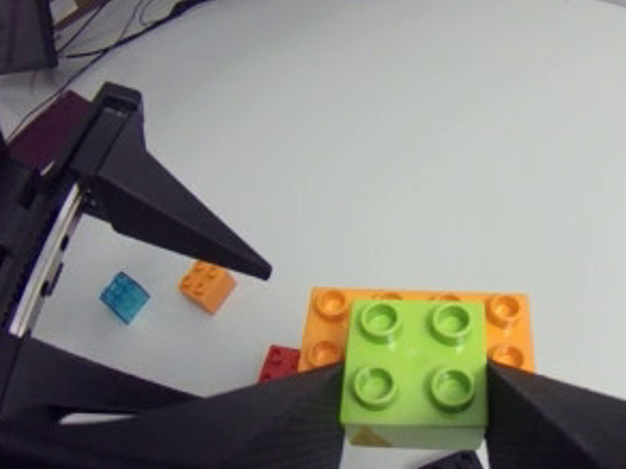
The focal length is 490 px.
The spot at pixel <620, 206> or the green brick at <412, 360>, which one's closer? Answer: green brick at <412, 360>
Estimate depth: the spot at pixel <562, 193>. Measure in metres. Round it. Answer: 0.33
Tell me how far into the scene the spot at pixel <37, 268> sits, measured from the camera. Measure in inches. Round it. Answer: 6
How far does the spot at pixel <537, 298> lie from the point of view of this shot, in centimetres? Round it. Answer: 28
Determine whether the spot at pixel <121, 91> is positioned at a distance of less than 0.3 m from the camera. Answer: yep
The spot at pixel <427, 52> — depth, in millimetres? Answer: 516
